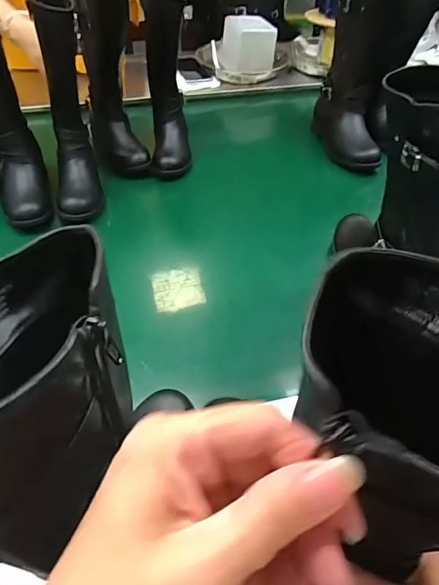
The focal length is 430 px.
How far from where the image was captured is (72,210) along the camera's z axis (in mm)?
706

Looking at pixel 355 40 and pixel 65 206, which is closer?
pixel 65 206

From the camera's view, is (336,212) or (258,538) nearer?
(258,538)

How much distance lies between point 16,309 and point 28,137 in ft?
2.081

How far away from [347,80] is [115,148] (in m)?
0.475

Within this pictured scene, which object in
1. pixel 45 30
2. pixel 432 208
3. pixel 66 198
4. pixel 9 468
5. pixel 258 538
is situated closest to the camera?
pixel 258 538

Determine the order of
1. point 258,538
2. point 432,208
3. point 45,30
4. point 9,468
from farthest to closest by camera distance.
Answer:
1. point 45,30
2. point 432,208
3. point 9,468
4. point 258,538

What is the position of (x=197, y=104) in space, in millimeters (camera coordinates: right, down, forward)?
(-58, -503, 1145)

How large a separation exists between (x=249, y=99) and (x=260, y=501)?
1.251 meters

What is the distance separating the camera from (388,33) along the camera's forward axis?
2.479 feet

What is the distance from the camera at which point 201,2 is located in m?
1.631

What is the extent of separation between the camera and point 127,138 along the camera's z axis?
846 millimetres

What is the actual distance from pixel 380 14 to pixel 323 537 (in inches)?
33.62

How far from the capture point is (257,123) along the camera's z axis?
127.0 centimetres

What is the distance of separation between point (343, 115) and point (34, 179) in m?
0.609

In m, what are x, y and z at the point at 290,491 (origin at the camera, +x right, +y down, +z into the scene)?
(0.023, 0.064, 0.136)

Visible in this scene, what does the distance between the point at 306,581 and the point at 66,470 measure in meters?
0.105

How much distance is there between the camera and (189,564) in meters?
0.123

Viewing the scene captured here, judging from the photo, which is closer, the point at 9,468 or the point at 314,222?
the point at 9,468

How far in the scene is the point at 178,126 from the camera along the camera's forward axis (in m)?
0.849

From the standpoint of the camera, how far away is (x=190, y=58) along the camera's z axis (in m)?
1.144

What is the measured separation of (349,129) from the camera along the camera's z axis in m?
0.867

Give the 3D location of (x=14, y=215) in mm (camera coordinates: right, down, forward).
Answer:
(-338, -127, 704)
